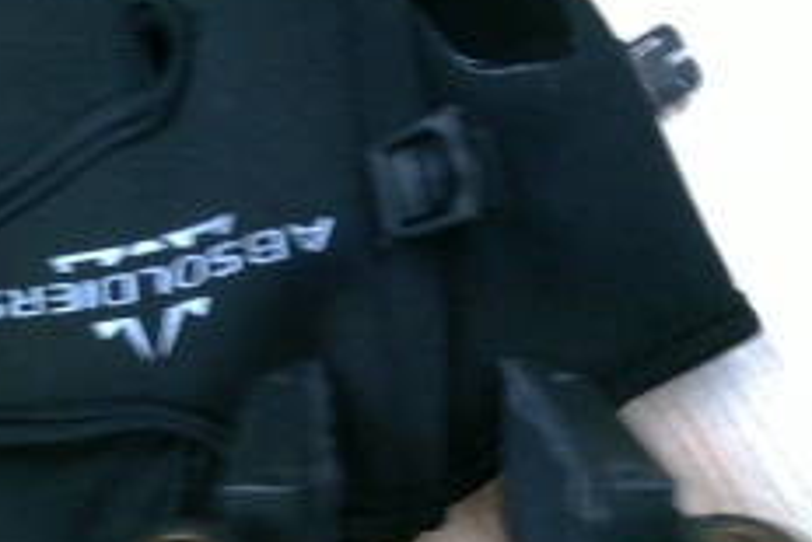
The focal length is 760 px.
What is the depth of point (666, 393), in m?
0.10
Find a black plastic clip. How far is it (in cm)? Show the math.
Location: (663, 61)
Endpoints: (649, 31), (683, 100)
Span in the image = √((683 - 649)² + (100 - 31)²) = 77 px
Actual span ≈ 1.2 cm
Depth = focal length · actual span / span in the image = 760 · 1.2 / 77 = 11.8 cm
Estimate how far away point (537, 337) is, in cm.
9.8
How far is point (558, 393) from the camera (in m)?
0.09
